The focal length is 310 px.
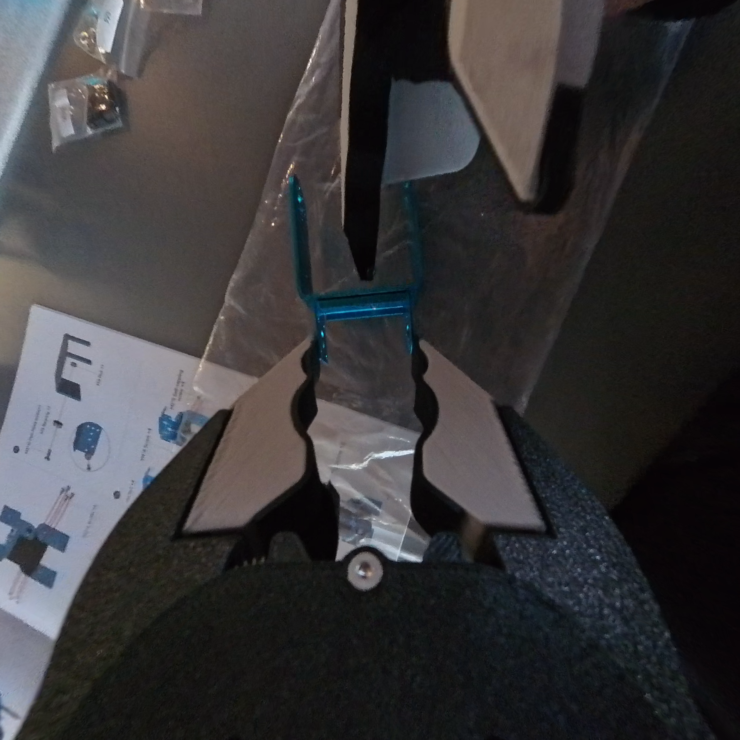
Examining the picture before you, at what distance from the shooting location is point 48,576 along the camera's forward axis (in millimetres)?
206

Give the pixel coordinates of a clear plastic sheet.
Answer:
(272, 240)

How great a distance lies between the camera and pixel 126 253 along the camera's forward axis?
0.20 metres

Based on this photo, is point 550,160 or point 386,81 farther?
point 386,81

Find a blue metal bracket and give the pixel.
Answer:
[360,308]

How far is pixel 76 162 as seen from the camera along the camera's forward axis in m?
0.21

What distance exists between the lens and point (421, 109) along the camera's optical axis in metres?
0.12

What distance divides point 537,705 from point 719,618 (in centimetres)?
15.8

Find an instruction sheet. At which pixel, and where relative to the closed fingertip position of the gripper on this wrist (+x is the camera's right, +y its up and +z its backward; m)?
[100, 420], offset (-0.178, -0.048, -0.052)

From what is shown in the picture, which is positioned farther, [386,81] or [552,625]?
[386,81]

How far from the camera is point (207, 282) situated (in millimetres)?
189

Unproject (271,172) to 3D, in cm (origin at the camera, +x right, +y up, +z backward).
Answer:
(-5.7, 11.4, -17.9)

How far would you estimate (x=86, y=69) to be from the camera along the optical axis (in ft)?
0.68

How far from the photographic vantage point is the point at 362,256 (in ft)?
0.45

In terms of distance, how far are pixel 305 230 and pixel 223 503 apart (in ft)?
0.48

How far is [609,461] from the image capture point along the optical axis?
0.469ft

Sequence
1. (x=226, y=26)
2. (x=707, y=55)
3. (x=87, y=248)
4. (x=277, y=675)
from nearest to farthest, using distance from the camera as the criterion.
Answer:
1. (x=277, y=675)
2. (x=707, y=55)
3. (x=226, y=26)
4. (x=87, y=248)

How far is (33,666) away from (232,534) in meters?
0.29

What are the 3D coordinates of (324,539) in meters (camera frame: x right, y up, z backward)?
(-0.025, -0.091, -0.167)

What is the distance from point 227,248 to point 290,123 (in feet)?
0.26
